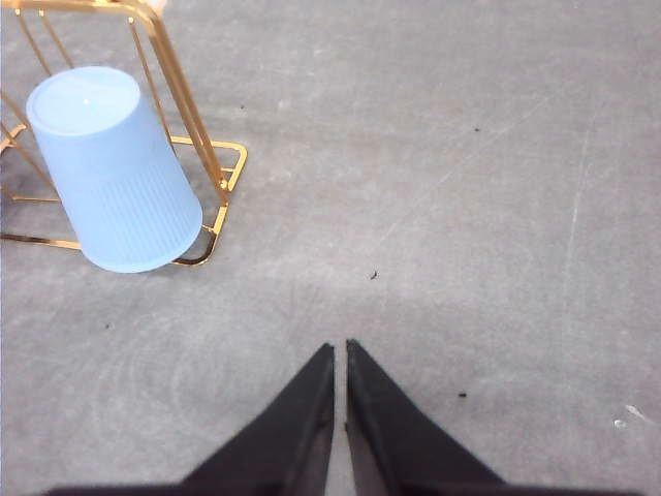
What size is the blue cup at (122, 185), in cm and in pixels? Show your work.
Real size: about 12.5 cm
Opposite edges: (74, 69), (157, 267)
Size in pixels = sqrt((157 - 74)^2 + (267 - 69)^2) = 215 px
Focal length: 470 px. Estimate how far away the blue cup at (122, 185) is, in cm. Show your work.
Depth = focal length * real size / size in pixels = 470 * 12.5 / 215 = 27.3 cm
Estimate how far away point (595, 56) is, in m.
0.48
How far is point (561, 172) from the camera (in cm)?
39.9
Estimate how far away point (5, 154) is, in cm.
43.1
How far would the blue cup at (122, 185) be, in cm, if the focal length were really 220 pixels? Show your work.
Depth = focal length * real size / size in pixels = 220 * 12.5 / 215 = 12.8 cm
